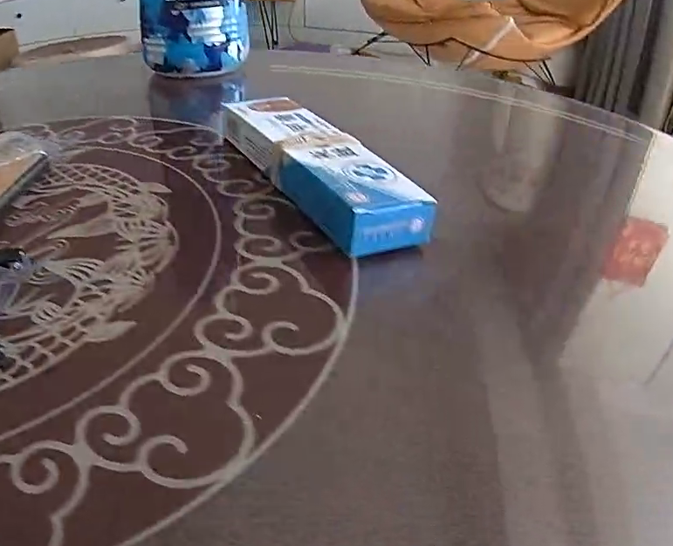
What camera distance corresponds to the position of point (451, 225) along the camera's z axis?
0.256 metres

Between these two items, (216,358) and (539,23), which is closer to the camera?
(216,358)

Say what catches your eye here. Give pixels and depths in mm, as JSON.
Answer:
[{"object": "carton", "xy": [338, 176], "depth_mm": 226}]

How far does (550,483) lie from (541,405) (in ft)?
0.102

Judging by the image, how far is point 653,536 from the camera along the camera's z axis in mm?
137

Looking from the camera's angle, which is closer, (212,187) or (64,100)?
(212,187)

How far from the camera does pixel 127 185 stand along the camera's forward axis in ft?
0.850

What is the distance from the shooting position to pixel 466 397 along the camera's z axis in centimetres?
17.0

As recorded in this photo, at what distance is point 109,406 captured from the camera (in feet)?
0.486

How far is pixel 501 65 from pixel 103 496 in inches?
74.83

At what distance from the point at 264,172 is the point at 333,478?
17.1 centimetres

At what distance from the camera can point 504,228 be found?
0.262 metres

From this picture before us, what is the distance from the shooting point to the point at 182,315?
0.184m

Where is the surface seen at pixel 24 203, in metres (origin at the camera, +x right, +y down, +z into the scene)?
(-0.156, -0.044, 0.243)

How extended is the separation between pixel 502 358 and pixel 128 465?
132mm

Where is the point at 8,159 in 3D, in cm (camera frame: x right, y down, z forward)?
(-15.7, -6.7, 23.1)

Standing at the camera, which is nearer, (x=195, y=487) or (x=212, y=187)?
(x=195, y=487)

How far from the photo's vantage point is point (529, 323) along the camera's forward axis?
207mm
